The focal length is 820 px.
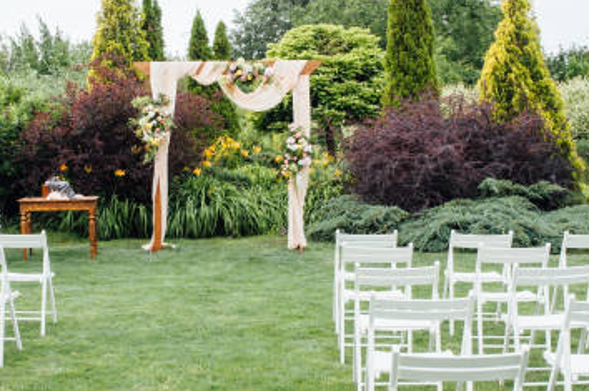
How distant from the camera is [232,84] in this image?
1329cm

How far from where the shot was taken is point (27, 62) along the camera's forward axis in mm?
27094

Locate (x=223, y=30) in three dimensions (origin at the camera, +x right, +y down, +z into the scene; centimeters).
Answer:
(-216, -501, 2498)

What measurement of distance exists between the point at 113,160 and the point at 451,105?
6163mm

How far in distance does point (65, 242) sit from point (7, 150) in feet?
6.74

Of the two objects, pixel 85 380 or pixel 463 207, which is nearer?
pixel 85 380

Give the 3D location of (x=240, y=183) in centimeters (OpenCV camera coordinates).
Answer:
(-111, -24, 1672)

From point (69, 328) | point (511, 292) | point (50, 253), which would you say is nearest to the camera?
point (511, 292)

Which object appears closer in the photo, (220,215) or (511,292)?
(511,292)

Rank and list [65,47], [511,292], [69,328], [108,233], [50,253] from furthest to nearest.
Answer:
[65,47]
[108,233]
[50,253]
[69,328]
[511,292]

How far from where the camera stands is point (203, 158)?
1639 cm

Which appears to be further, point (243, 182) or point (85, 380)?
point (243, 182)

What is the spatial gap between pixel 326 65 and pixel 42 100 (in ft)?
34.4

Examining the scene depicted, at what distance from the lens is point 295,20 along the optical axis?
35217 millimetres

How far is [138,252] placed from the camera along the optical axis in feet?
42.7

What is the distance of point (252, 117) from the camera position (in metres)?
24.0

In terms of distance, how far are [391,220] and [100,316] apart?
652 centimetres

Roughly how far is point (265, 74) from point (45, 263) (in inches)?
251

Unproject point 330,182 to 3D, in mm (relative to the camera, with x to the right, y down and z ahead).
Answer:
(695, -261, 16374)

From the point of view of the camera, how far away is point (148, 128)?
42.6ft

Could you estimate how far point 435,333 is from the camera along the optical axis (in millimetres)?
5511

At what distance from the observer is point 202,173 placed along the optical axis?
53.5 ft

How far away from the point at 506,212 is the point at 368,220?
6.85 feet
